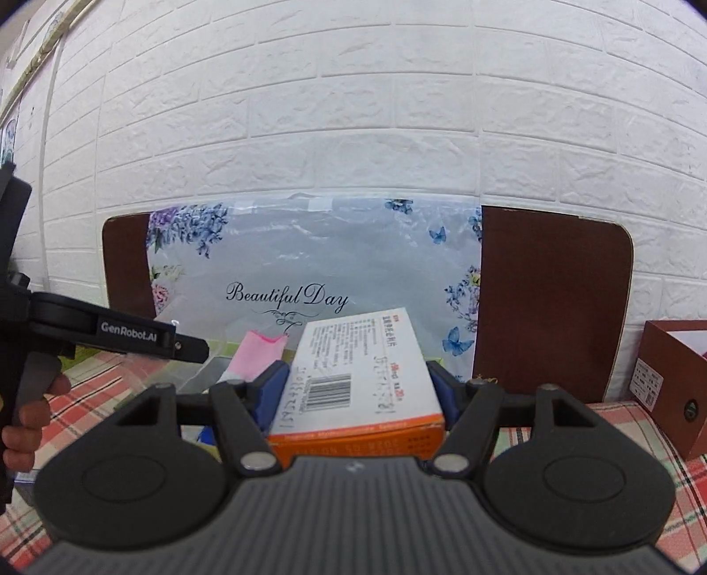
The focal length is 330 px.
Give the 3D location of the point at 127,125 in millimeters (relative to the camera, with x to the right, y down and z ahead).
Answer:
(-411, -291, 437)

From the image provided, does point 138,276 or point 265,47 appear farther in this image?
point 138,276

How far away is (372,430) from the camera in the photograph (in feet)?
0.310

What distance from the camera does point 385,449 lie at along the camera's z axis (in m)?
0.093

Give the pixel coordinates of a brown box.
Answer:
(671, 381)

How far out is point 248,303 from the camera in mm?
417

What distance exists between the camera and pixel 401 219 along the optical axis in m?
0.352

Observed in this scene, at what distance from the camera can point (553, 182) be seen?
12.59 inches

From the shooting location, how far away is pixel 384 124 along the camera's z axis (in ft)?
1.156

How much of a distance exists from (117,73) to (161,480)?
0.732m

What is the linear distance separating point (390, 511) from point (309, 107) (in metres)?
0.418

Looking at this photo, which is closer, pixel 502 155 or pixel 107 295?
pixel 502 155

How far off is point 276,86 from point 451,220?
0.930 ft

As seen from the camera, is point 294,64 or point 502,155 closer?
point 502,155

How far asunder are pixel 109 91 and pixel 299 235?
0.541m

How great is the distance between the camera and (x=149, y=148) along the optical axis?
43.3 cm

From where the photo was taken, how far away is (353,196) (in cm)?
37.2

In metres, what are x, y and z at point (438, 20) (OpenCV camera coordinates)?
(0.106, -0.333, 0.301)
